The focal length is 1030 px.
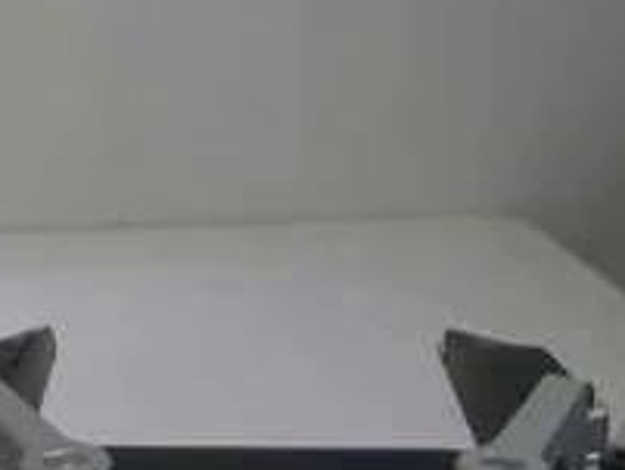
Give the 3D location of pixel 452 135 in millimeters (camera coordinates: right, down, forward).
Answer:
(90, -67, 691)

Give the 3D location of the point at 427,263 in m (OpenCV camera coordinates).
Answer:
(0.065, 0.015, 0.615)

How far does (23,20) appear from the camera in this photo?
0.63m

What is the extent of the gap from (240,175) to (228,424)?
0.30m

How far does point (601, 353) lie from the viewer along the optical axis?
491mm

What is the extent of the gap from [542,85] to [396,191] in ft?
0.39

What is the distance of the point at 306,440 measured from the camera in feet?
1.29

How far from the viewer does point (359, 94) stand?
67.3cm

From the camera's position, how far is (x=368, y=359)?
1.500 ft

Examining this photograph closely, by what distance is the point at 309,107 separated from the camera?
2.203 ft

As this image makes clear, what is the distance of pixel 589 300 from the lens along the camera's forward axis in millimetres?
559

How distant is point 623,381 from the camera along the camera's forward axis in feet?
1.51

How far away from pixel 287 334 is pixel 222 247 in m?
0.18

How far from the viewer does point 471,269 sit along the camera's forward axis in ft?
2.00

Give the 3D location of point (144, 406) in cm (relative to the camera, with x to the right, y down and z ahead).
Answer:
(-6.7, 6.7, 41.2)
